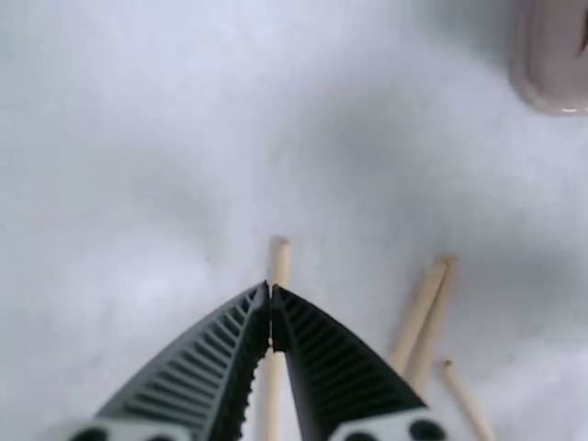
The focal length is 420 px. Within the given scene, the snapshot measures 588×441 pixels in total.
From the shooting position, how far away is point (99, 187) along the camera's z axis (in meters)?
0.138

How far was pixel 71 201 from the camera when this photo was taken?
0.461 ft

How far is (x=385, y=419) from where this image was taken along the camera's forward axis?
0.079m

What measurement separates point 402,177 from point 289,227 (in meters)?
0.040

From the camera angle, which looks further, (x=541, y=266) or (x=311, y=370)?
(x=541, y=266)

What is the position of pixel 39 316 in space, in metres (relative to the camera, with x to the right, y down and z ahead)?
(-0.092, 0.038, 0.157)

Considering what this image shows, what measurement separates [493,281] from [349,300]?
0.052 m

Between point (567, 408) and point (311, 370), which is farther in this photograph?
point (567, 408)

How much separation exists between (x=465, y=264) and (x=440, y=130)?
50mm

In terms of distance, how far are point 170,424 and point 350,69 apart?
0.103 m

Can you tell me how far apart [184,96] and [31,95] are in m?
0.048

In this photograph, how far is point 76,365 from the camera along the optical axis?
0.540ft

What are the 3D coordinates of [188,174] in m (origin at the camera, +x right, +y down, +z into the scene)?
(-0.031, -0.013, 0.136)

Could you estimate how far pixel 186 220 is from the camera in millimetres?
141

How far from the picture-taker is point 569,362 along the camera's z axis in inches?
6.35

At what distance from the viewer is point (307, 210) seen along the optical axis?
14.0cm

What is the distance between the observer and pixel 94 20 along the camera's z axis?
125 millimetres

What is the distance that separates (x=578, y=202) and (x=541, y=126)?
0.029 m

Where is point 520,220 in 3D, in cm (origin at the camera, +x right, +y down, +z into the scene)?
(7.9, 0.2, 14.1)

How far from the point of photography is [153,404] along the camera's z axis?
87 mm

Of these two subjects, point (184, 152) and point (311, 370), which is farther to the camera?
point (184, 152)
